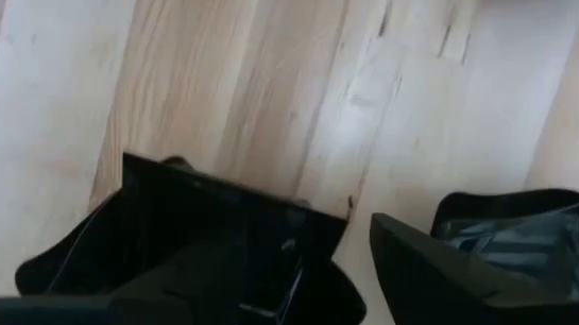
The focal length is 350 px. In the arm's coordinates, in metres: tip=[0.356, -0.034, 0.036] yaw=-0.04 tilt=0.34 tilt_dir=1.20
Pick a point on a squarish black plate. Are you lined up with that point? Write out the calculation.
Squarish black plate: pixel (174, 210)
Where the gripper would land: (306, 222)
Error right in the image: about -0.042 m
Error up in the image: about 0.005 m
Image right, in the arm's axes = (cos(yaw), sin(yaw)) = (cos(-0.04), sin(-0.04)) = (0.999, -0.040)
Image up, in the arm's axes = (-sin(yaw), cos(yaw)) = (0.040, 0.999)
Move = error right * image right + error up * image up = -0.042 * (0.999, -0.040) + 0.005 * (0.040, 0.999) = (-0.042, 0.007) m
New position = tip + move = (0.356, -0.034) + (-0.042, 0.007) = (0.314, -0.027) m
Distance to move = sqrt((-0.042)^2 + 0.007^2) = 0.043 m
Lined up (within 0.02 m)? 0.043 >= 0.02, so no
